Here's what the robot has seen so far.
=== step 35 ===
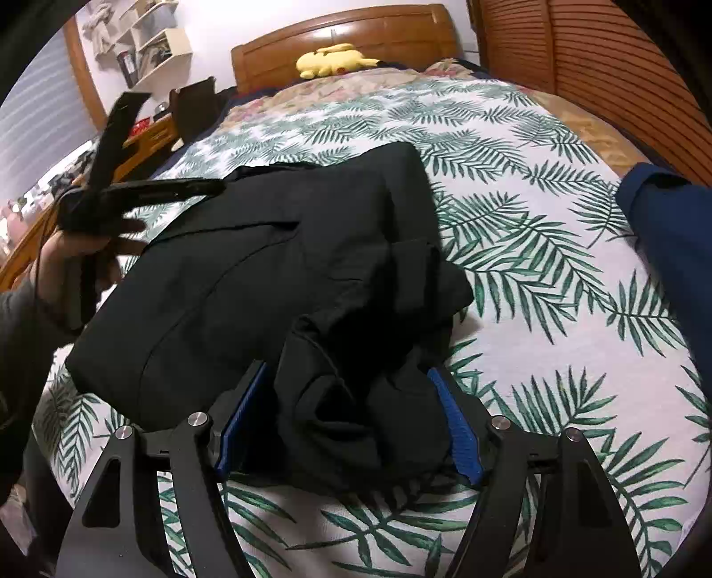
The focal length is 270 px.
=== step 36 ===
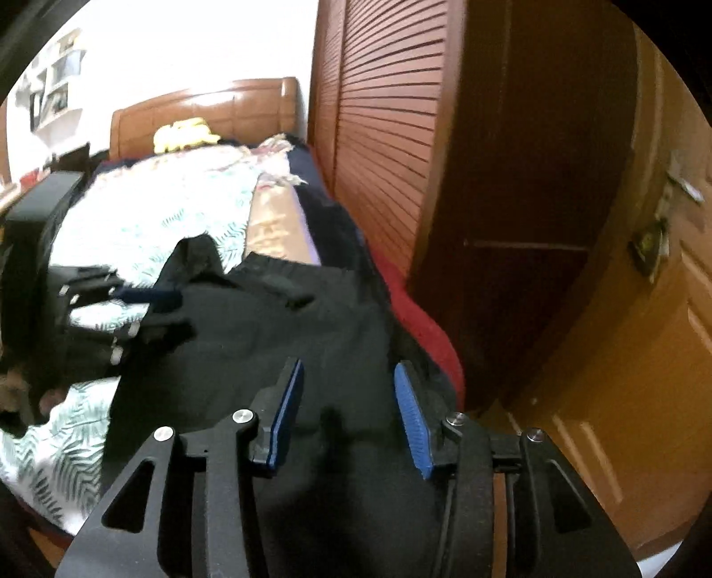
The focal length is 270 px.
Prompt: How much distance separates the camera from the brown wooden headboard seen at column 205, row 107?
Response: roughly 134.7 cm

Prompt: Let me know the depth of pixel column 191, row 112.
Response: roughly 132.9 cm

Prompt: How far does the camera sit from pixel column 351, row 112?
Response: roughly 65.9 cm

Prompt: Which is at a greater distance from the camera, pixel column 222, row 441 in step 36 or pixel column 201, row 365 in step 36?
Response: pixel column 201, row 365 in step 36

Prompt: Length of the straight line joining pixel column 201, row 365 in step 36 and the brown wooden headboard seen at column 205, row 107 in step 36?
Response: roughly 198.7 cm

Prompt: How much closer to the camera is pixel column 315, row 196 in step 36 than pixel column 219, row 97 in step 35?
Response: 55.5 cm

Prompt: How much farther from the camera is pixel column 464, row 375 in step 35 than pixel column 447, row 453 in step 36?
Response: 6.6 cm

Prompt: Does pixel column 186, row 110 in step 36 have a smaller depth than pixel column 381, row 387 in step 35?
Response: no

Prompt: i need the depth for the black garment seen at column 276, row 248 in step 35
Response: roughly 15.8 cm

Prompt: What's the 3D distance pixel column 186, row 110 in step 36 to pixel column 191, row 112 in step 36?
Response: roughly 4.8 cm

